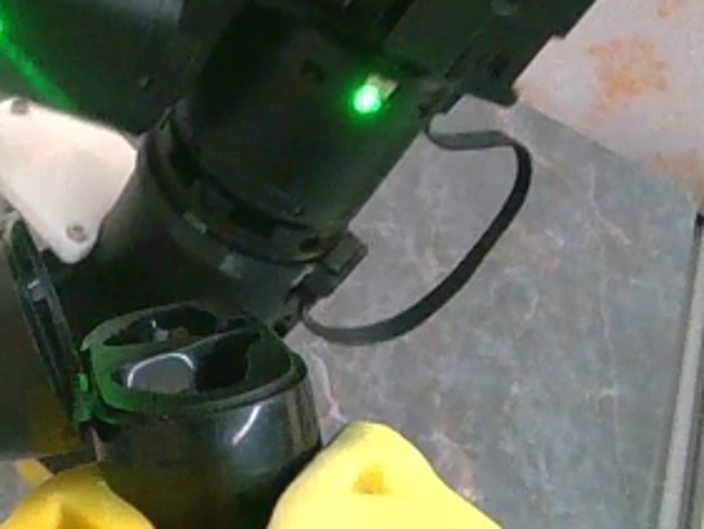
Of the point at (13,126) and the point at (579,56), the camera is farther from the point at (579,56).
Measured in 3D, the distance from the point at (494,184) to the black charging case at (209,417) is 55.1 cm.
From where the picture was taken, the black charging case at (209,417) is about 8.6 cm away.
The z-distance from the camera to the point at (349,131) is 21.9 cm.
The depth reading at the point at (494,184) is 62.4 cm.
